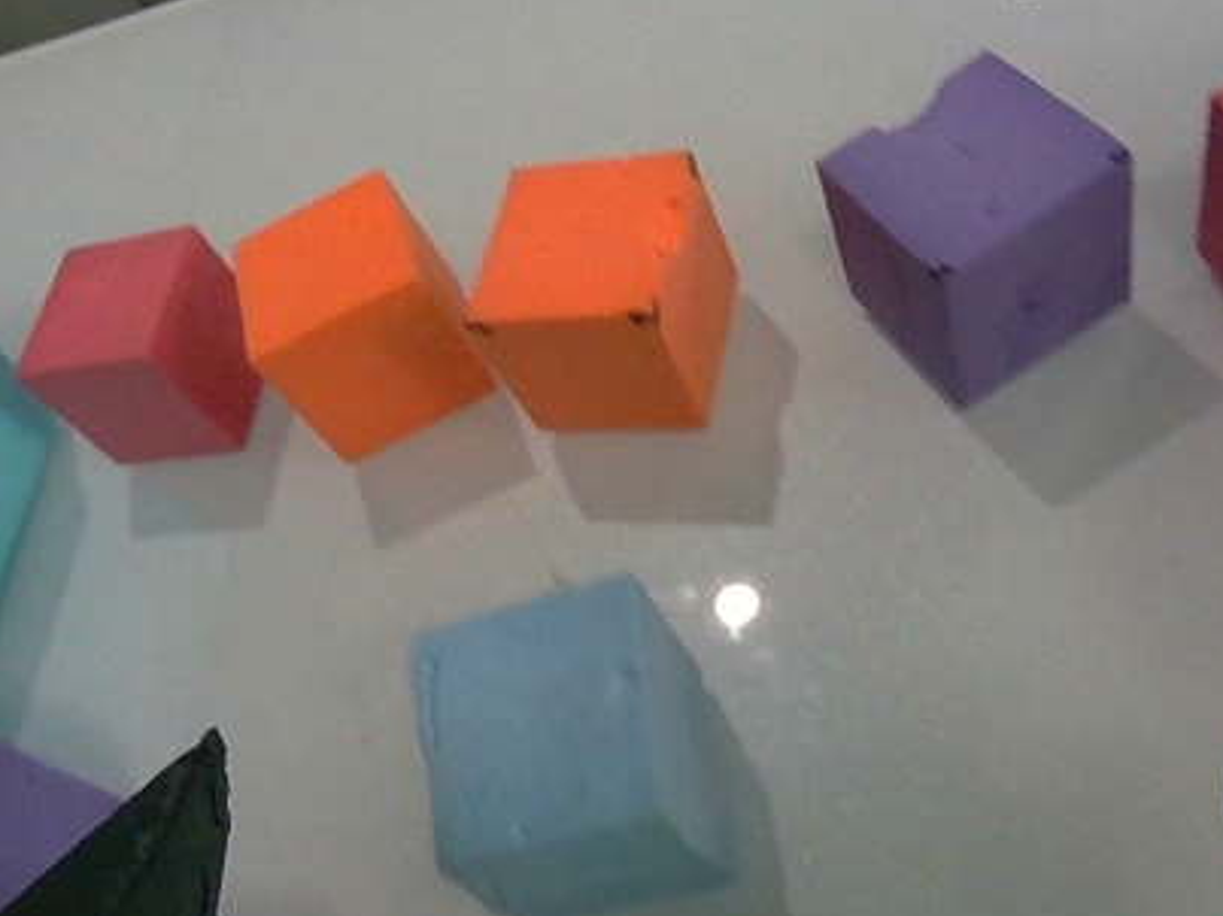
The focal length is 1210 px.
width (the purple block at x=981, y=216) (inches):
3.3
